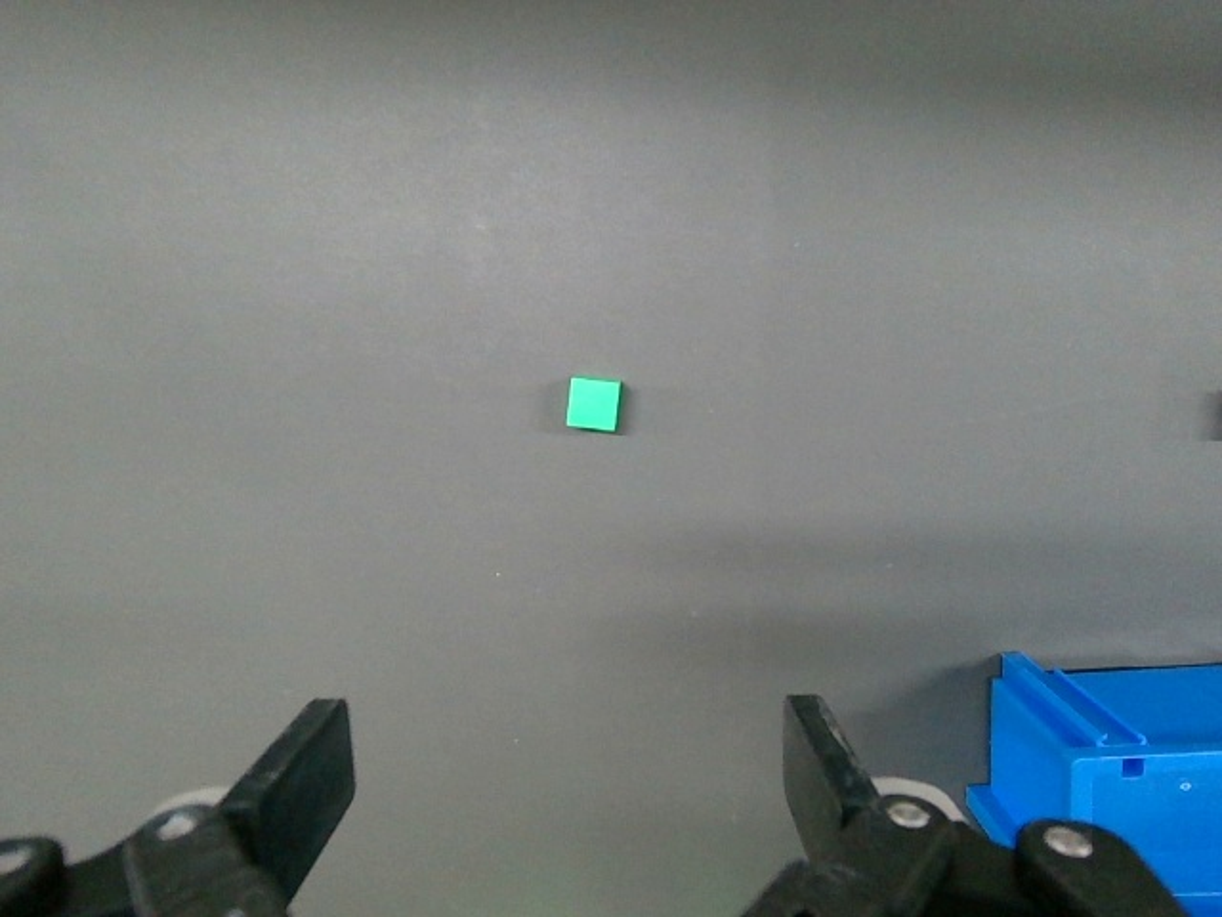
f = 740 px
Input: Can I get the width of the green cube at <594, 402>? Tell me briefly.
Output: The green cube at <594, 402> is roughly 4.0 cm across.
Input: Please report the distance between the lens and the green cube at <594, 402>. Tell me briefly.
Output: The green cube at <594, 402> sits 54.9 cm from the camera.
